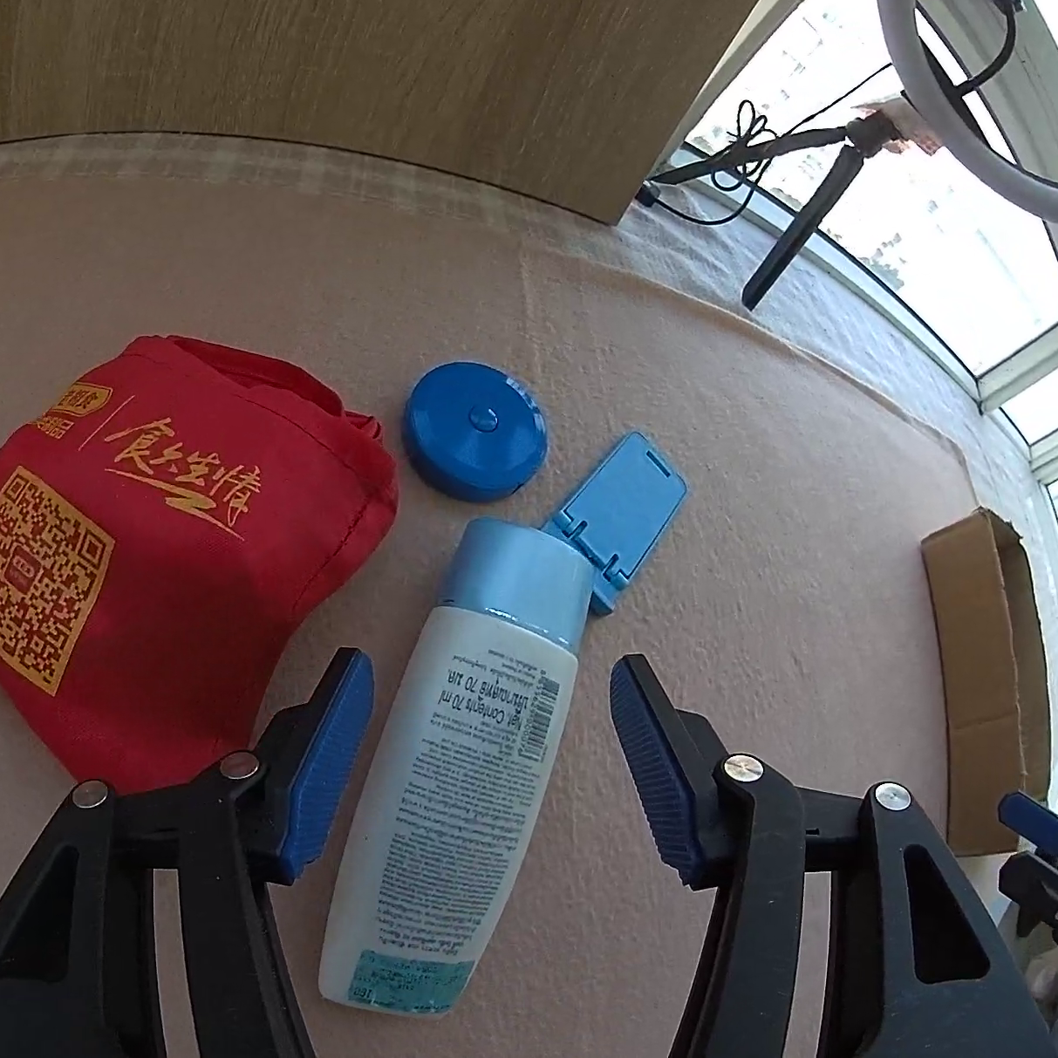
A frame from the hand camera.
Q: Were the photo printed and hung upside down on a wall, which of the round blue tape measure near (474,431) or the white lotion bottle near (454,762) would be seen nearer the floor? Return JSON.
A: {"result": "the round blue tape measure"}
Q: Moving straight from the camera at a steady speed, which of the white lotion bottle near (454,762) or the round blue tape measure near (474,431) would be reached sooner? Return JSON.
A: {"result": "the white lotion bottle"}
